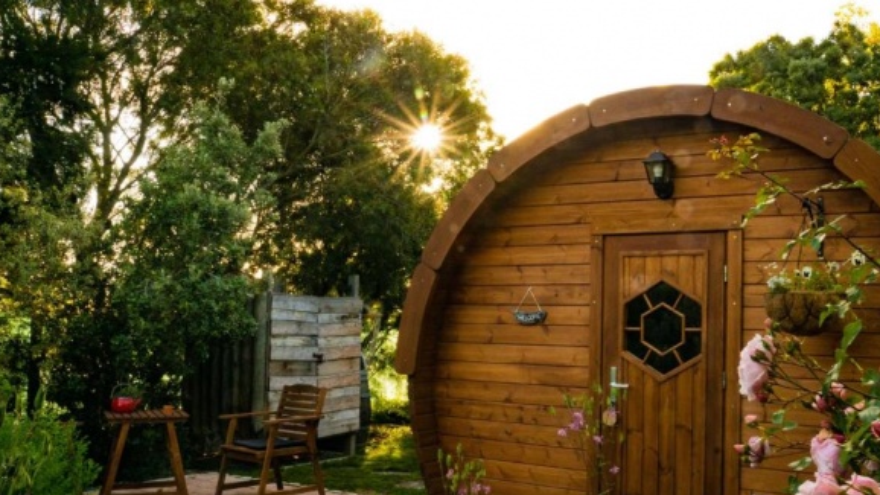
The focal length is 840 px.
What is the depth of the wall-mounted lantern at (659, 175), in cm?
534.0
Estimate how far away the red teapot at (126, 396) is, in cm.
777.9
